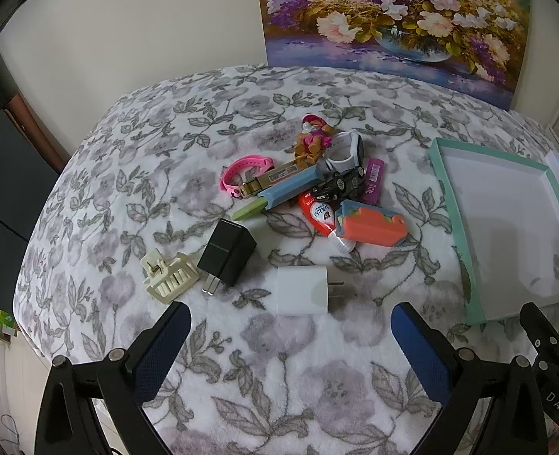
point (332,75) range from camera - 0.39 m.
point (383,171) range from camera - 0.27 m.
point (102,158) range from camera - 0.39 m.
